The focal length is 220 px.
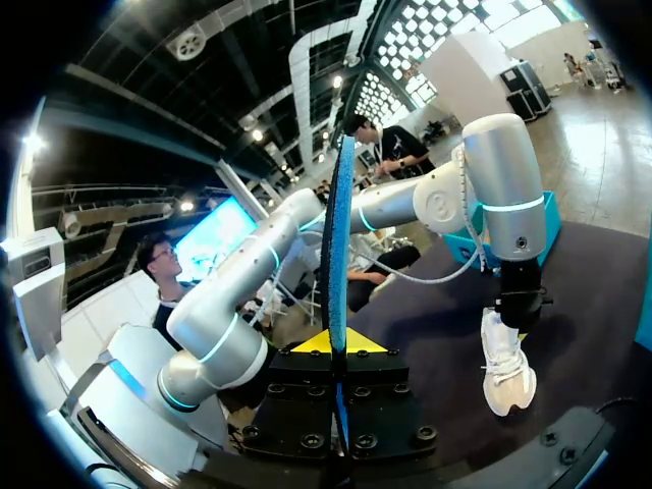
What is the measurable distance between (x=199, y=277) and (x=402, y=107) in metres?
7.228

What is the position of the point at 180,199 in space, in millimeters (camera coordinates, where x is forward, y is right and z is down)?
(5364, -5139, -1652)

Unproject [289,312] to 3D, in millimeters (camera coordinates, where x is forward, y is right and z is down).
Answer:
(4048, -1003, 1225)

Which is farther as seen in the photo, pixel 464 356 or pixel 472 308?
pixel 472 308

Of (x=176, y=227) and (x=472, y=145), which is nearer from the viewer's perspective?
(x=472, y=145)

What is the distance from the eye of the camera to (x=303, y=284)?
9.458ft

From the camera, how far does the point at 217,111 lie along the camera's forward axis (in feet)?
12.665

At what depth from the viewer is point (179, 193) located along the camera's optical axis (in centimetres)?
529.9

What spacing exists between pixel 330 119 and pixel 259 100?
3156 mm

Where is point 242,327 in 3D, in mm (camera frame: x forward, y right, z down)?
(334, -172, 136)

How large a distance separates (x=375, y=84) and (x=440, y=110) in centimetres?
233.2

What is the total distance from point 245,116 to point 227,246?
4.725m

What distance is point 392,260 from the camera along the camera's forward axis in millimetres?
1697

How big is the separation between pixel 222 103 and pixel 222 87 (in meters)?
0.591

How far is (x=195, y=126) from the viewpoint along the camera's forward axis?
374.1 centimetres

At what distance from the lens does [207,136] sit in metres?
4.445

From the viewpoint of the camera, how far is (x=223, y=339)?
29.0 centimetres

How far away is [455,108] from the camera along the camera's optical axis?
4245 millimetres

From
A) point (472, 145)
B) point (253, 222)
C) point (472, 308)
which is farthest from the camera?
point (253, 222)

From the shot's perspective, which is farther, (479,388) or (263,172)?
(263,172)

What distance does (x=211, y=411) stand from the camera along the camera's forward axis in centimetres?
187.3

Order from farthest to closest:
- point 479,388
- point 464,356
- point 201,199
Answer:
1. point 201,199
2. point 464,356
3. point 479,388

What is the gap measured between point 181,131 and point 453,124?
7.476 m
